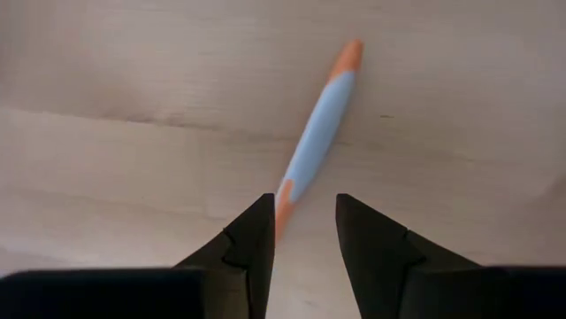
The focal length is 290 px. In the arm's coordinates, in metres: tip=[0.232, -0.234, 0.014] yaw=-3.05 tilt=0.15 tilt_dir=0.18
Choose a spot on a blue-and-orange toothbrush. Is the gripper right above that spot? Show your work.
Blue-and-orange toothbrush: at (319, 124)
Where the gripper would land: (312, 177)
Error right in the image: about 0.001 m
Error up in the image: about 0.025 m
Image right, in the arm's axes = (cos(yaw), sin(yaw)) = (cos(-3.05), sin(-3.05)) = (-0.996, -0.091)
Image up, in the arm's axes = (-sin(yaw), cos(yaw)) = (0.091, -0.996)
Move = error right * image right + error up * image up = 0.001 * (-0.996, -0.091) + 0.025 * (0.091, -0.996) = (0.001, -0.025) m
New position = tip + move = (0.232, -0.234) + (0.001, -0.025) = (0.233, -0.259) m
Length of the move = sqrt(0.001^2 + (-0.025)^2) = 0.025 m
Lined up (within 0.02 m)? 0.025 >= 0.02, so no
